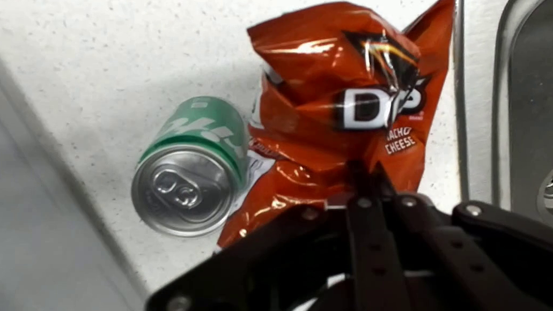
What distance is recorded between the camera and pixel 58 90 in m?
0.278

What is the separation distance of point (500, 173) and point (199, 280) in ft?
1.079

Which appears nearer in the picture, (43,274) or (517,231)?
(517,231)

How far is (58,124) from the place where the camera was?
0.942ft

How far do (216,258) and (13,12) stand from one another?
251mm

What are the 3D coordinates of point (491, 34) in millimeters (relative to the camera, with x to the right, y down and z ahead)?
(164, -93, 289)

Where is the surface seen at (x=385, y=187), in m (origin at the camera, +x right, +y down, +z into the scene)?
(0.039, 0.011, 0.137)

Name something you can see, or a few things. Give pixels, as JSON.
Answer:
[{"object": "chip bag", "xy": [311, 129]}]

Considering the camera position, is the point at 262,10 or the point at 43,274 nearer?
the point at 262,10

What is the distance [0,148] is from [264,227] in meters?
0.260

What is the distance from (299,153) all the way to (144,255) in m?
0.223

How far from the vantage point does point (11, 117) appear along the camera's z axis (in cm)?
26.4

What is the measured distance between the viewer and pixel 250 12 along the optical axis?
27.0cm

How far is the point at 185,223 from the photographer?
8.22 inches

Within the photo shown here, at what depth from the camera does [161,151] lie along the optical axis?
0.194 meters

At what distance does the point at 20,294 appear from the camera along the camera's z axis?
13.07 inches

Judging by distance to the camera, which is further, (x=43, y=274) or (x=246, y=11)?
(x=43, y=274)

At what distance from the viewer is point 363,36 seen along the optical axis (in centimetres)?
14.3
